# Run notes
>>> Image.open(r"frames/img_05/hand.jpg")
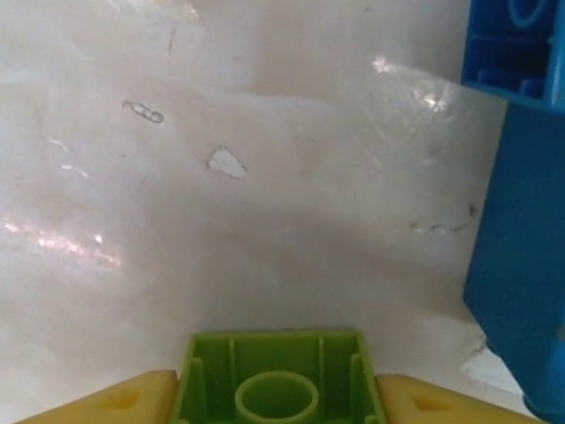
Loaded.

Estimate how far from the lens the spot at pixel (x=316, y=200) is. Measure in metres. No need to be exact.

0.10

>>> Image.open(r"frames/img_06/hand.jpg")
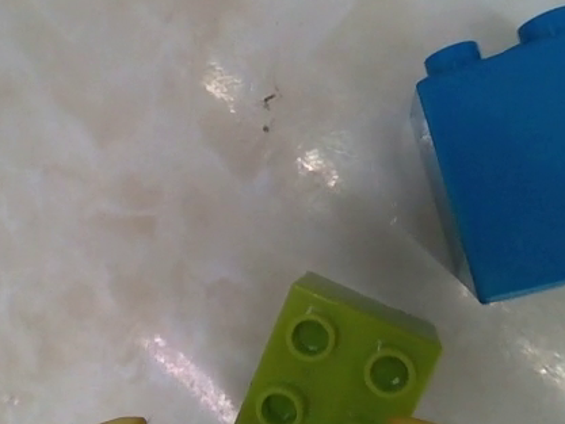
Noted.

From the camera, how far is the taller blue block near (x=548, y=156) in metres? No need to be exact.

0.09

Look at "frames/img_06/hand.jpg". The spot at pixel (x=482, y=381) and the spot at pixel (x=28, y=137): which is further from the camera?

spot at pixel (x=28, y=137)

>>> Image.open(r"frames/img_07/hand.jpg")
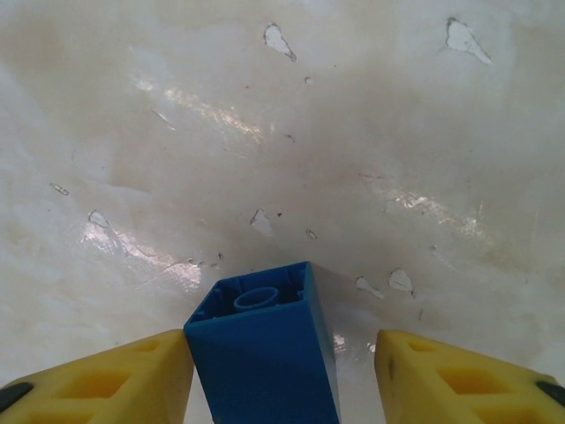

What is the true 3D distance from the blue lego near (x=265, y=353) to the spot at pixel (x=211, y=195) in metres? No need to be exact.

0.05

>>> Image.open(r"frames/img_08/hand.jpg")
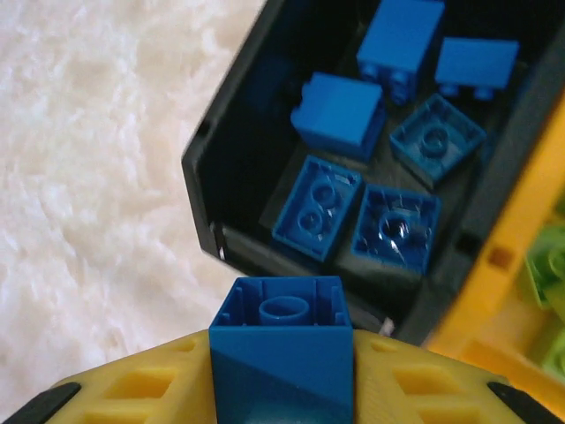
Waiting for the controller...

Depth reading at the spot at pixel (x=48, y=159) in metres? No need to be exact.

0.30

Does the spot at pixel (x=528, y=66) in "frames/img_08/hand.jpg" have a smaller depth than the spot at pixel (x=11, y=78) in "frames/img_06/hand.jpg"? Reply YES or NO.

NO.

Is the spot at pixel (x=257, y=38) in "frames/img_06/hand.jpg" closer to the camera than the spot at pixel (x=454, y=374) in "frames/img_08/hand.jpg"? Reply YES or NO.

NO.

